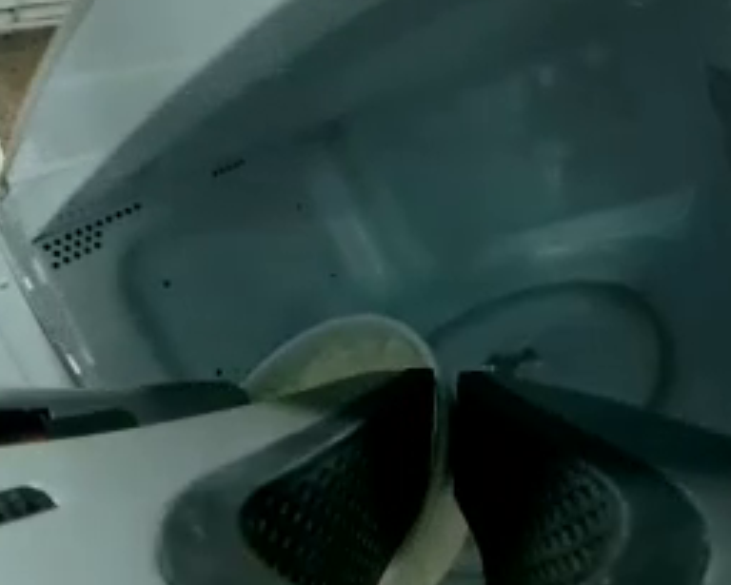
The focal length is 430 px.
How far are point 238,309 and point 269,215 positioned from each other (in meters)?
0.076

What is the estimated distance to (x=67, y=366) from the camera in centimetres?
21.4

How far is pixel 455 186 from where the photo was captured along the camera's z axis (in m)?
0.345

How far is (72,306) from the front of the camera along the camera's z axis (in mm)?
212

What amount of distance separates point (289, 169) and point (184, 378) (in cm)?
17.5

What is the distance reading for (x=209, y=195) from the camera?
28.7 centimetres

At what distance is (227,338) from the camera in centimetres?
29.3

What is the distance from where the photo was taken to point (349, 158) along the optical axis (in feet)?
1.224

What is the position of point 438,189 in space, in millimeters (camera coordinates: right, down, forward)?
(60, -86, 354)

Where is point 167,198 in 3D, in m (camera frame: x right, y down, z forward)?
(-0.124, -0.053, 0.260)

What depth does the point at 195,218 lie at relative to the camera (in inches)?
11.03

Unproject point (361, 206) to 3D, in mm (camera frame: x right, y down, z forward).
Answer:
(-5, -76, 386)

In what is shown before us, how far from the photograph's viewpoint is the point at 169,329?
0.262m

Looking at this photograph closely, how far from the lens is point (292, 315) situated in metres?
0.337
